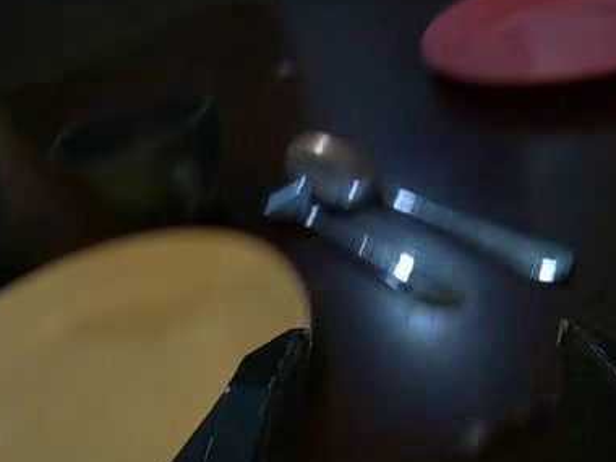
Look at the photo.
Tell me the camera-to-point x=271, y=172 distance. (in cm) 42.2cm.
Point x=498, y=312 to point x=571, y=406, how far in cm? 16.9cm.
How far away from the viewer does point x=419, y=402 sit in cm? 24.0cm.
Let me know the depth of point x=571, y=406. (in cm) 9.7cm.
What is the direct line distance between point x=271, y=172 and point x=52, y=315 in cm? 15.4cm.
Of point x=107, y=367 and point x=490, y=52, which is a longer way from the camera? Point x=490, y=52.
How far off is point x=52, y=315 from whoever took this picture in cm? 33.7cm.
